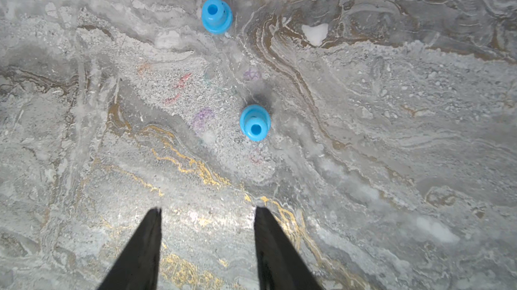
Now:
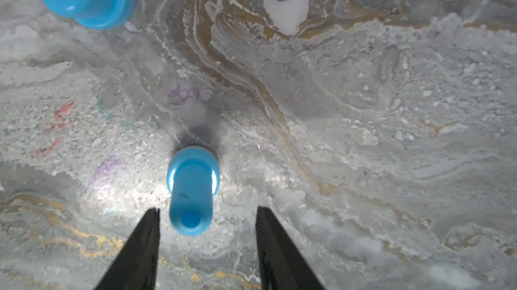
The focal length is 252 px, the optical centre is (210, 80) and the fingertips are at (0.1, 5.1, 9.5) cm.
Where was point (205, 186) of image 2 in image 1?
[260, 132]
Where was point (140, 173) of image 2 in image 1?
[221, 120]
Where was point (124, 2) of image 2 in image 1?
[230, 21]
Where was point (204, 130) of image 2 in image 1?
[262, 97]
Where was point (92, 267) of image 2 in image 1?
[184, 179]
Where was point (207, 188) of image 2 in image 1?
[261, 134]
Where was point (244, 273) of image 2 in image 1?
[280, 200]
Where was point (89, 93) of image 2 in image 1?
[200, 69]
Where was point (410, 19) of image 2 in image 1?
[390, 42]
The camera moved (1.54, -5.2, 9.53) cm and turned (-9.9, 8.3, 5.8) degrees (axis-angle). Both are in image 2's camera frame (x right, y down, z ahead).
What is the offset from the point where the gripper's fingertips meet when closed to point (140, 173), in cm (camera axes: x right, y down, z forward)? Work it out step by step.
Same point in image 1: (221, 120)
Lens distortion: small
With the camera's turn undone = (221, 120) rotated by (9.9, -8.3, -5.8) degrees = (186, 77)
Disparity in y = 77 − 173 = -96 px
Pixels from centre = 77 − 80 = -3 px
Depth = (focal length × move down − pixels from centre × move ahead) / disparity = (252 × (-5.2) − (-3) × 9.53) / (-96) = (-1310.4 − (-28.59)) / (-96) = -1281.81 / (-96) = 13.4 cm
Right of the camera ≈ -3.7 cm
Down from the camera ≈ 4.6 cm
Offset = (right, down, depth) − fingertips = (-3.7, 4.6, 13.4) − (0.1, 5.1, 9.5) = (-3.8, -0.5, 3.9) cm
Between the fingers? no
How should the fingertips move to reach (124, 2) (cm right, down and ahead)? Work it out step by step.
Same point in image 1: (230, 21)
Lens distortion: small
With the camera's turn undone = (230, 21) rotated by (9.9, -8.3, -5.8) degrees = (185, -27)
Disparity in x = 185 − 124 = 61 px
Pixels from centre = 185 − 210 = -25 px
Depth = (focal length × move right − pixels from centre × move ahead) / disparity = (252 × 1.54 − (-25) × 9.53) / 61 = (388.08 − (-238.25)) / 61 = 626.33 / 61 = 10.3 cm
Right of the camera ≈ -3.5 cm
Down from the camera ≈ -3.0 cm
Offset = (right, down, depth) − fingertips = (-3.5, -3.0, 10.3) − (0.1, 5.1, 9.5) = (-3.6, -8.1, 0.8) cm
Between the fingers? no
